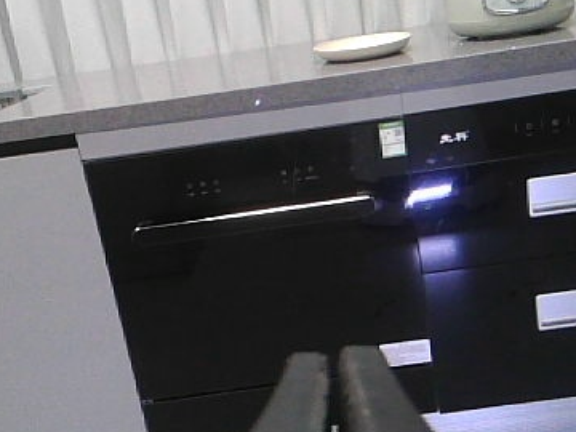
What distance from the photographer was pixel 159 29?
2.011 metres

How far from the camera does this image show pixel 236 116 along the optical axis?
4.629 feet

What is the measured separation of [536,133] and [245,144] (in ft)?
1.724

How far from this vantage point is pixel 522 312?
151.8cm

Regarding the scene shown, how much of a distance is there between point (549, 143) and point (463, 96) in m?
0.182

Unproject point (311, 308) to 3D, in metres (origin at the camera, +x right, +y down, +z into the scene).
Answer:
(0.044, 0.179, 1.523)

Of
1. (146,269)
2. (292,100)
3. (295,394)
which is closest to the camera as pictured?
(295,394)

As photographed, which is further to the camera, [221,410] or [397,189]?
[221,410]

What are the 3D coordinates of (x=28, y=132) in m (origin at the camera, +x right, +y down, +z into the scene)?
(-0.463, -0.150, 1.437)

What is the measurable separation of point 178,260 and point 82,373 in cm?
31.0

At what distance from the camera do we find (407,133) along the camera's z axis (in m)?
1.411

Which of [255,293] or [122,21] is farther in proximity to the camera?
[122,21]

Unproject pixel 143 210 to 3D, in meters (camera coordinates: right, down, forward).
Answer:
(-0.267, -0.010, 1.469)

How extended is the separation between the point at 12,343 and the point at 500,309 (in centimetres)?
94.3

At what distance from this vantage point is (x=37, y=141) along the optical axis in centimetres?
144.0

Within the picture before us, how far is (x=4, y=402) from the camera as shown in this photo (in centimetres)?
160.6

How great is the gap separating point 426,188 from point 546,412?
1.785ft

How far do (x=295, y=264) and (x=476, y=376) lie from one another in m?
0.434

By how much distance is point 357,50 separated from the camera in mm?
1465

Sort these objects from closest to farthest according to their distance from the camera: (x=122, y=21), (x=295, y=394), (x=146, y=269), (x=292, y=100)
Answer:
1. (x=295, y=394)
2. (x=292, y=100)
3. (x=146, y=269)
4. (x=122, y=21)

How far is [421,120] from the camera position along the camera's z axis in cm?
140.2

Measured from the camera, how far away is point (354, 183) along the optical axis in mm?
1445
